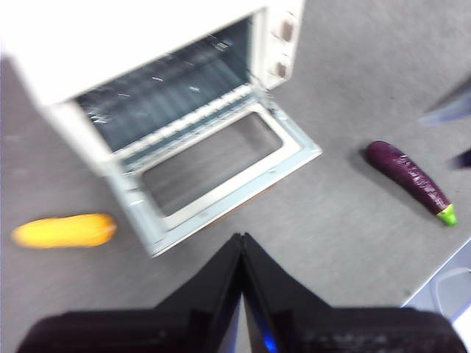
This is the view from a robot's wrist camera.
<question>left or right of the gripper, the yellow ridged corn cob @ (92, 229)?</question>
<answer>left</answer>
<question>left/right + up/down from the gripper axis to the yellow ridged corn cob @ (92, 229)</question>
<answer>8 inches to the left and 6 inches down</answer>
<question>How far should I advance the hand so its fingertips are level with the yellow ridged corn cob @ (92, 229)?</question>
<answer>about 12 inches</answer>
